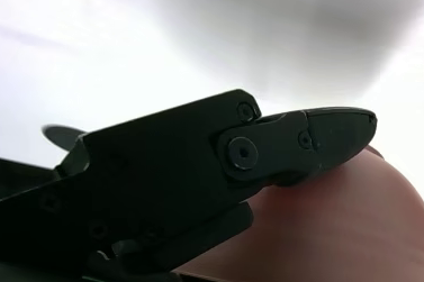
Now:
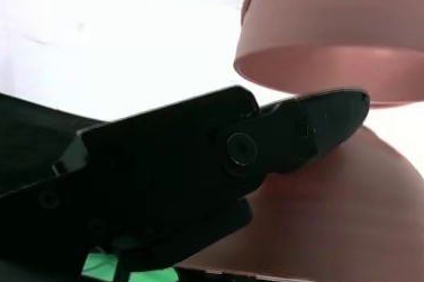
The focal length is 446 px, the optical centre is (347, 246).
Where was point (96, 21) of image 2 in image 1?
hidden
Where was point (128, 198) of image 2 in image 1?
on the gripper
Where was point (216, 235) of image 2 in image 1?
on the gripper
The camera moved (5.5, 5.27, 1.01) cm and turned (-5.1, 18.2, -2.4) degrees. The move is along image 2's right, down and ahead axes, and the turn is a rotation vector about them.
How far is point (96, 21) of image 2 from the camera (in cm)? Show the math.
Same point in image 1: hidden, so can't triangulate
Depth by eye ≈ 31.0 cm
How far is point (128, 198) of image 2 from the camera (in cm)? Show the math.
Same point in image 1: it moves with the camera, so can't triangulate
Depth by eye ≈ 8.2 cm
